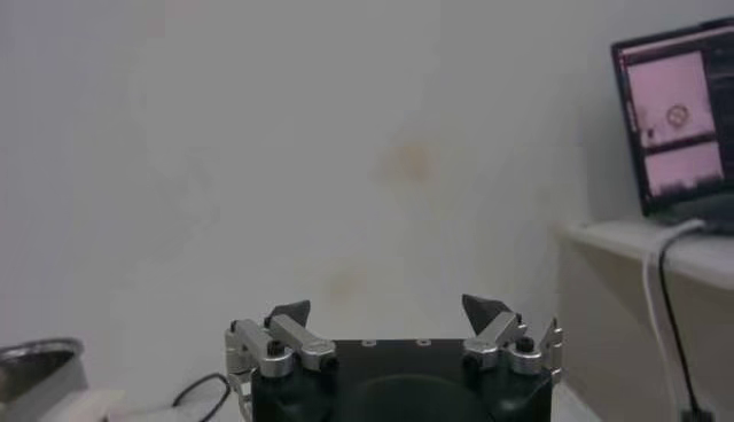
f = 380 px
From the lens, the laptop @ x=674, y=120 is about fifty-four centimetres away.
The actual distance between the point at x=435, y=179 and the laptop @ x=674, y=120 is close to thirty-five centimetres.
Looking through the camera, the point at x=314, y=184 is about sixty centimetres away.
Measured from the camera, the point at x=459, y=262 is sixty-two centimetres away.
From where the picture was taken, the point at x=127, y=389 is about sixty-three centimetres away.
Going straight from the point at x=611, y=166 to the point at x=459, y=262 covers thirty centimetres.
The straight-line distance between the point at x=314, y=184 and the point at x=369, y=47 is twenty-three centimetres.
